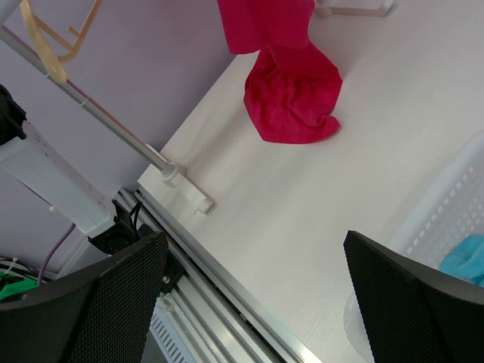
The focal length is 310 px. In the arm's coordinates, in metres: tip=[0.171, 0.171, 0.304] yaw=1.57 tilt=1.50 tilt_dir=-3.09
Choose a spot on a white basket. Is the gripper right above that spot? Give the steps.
White basket: at (454, 207)
Where the gripper would land: (391, 336)
Error right in the picture ≈ 0.103 m
Error up in the picture ≈ 0.100 m
Picture right, in the arm's axes = (cos(yaw), sin(yaw)) = (cos(1.57), sin(1.57)) = (0.001, 1.000)
Picture up, in the arm's axes = (-sin(yaw), cos(yaw)) = (-1.000, 0.001)
Move = error right × picture right + error up × picture up = 0.103 × (0.001, 1.000) + 0.100 × (-1.000, 0.001) = (-0.100, 0.103) m
Goal = tip + move = (0.171, 0.171) + (-0.100, 0.103) = (0.071, 0.274) m
Length of the move = √((-0.100)² + 0.103²) = 0.144 m
Lined up (within 0.02 m)? 0.144 ≥ 0.02, so no
